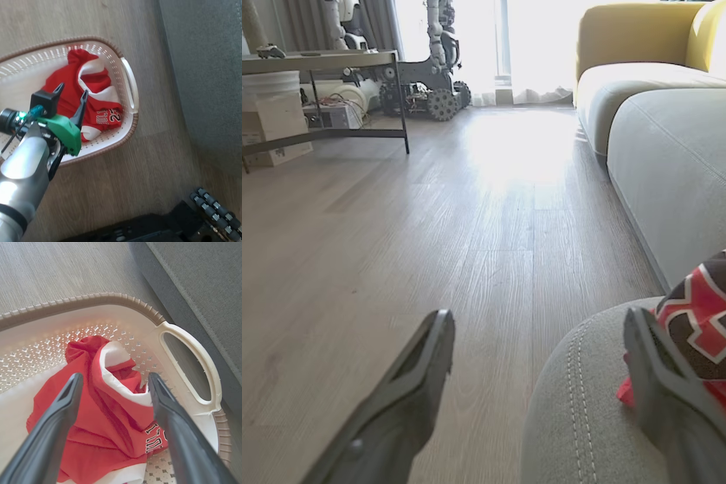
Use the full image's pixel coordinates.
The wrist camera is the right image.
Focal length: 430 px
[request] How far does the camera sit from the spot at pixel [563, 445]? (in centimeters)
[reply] Its depth is about 26.0 cm.
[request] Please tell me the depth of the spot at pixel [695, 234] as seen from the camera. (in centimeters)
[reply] Roughly 65.1 cm from the viewpoint.
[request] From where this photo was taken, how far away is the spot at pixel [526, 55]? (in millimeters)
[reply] 3531 mm, roughly.
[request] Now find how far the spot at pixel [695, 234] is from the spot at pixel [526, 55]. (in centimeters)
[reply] I get 325.0 cm.
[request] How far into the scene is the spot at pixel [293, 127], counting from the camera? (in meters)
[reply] Maybe 2.293 m.
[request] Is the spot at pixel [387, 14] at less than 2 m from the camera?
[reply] nope
